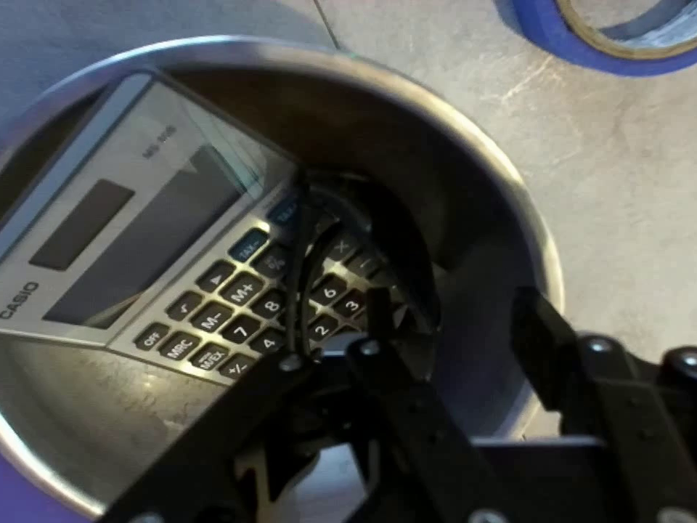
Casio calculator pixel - (126,218)
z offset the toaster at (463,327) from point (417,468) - no toaster in this image
